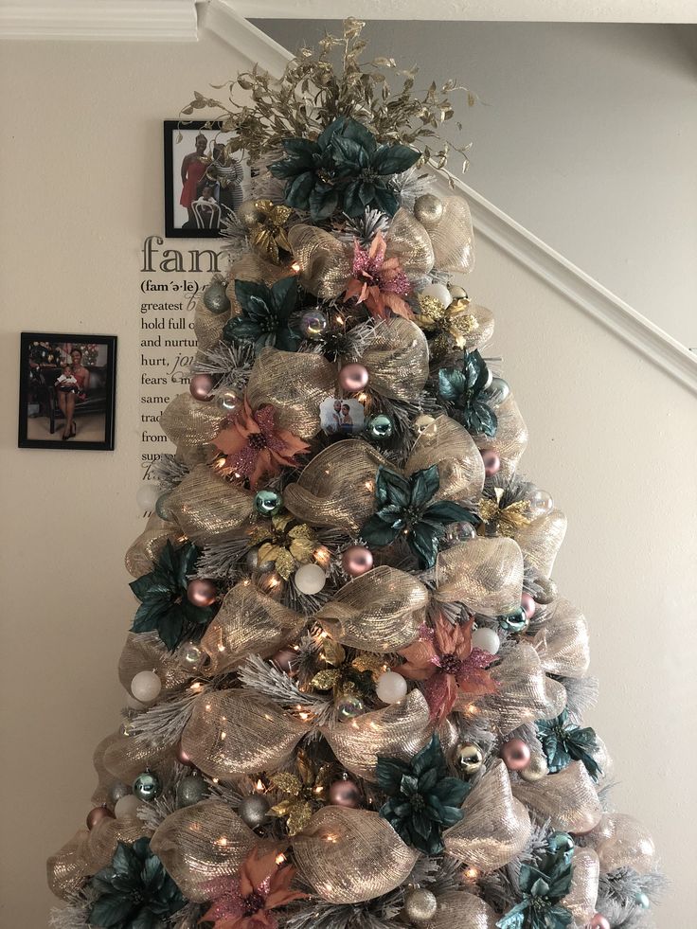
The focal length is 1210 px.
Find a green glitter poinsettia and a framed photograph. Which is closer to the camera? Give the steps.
Green glitter poinsettia: pixel (421, 797), depth: about 214.7 cm
Framed photograph: pixel (67, 390), depth: about 355.4 cm
Compare the depths: 214.7 < 355.4
Closer to the camera: green glitter poinsettia
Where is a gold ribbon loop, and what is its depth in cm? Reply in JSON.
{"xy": [351, 855], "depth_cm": 212.3}
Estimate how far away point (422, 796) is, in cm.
214.7
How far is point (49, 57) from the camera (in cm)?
358.3
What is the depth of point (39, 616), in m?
3.529
